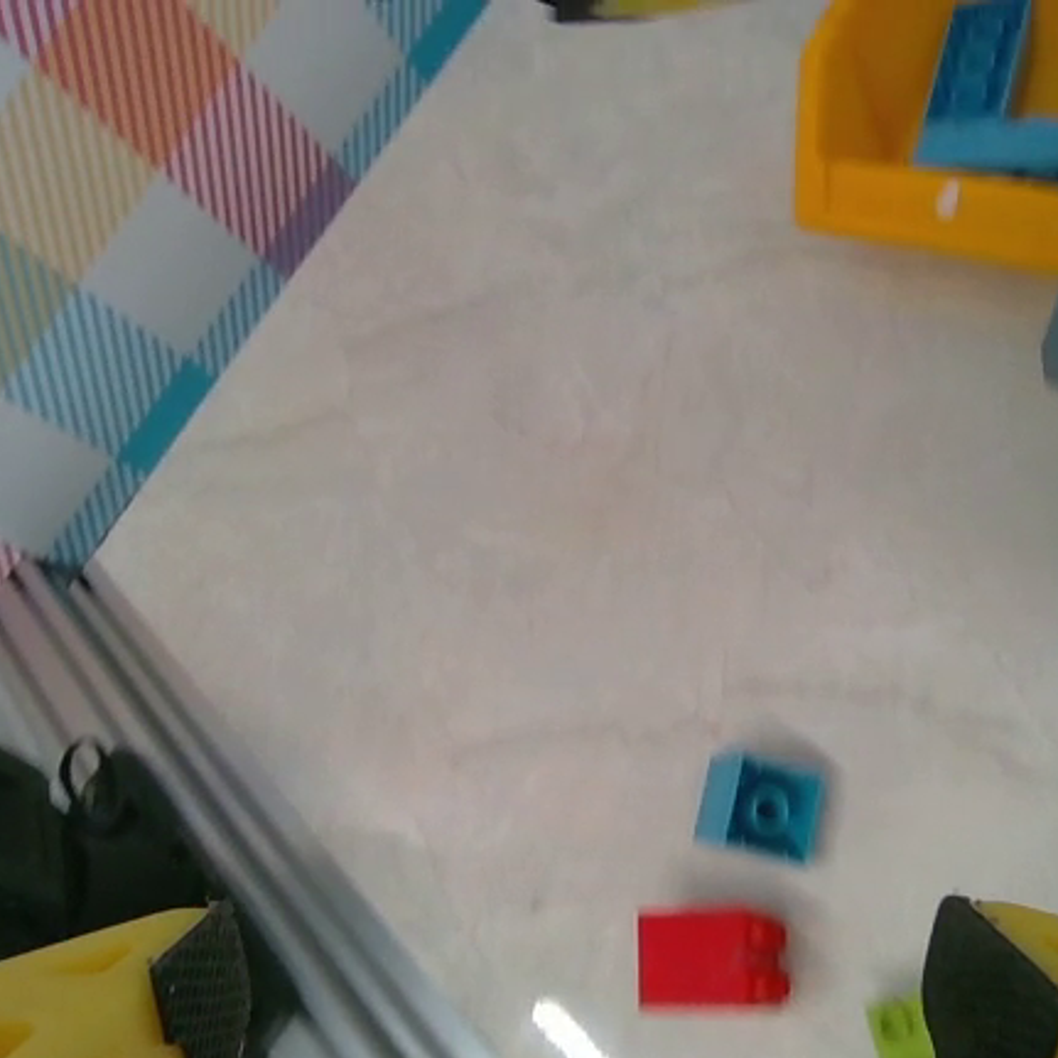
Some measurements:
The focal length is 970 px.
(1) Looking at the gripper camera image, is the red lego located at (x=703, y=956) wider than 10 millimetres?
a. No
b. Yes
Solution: b
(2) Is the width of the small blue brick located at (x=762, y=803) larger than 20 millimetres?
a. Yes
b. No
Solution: a
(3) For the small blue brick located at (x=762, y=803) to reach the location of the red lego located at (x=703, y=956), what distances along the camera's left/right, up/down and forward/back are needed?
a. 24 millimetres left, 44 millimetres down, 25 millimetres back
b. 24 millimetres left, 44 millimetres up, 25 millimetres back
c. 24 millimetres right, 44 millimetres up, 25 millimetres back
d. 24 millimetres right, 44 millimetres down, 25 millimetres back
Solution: a
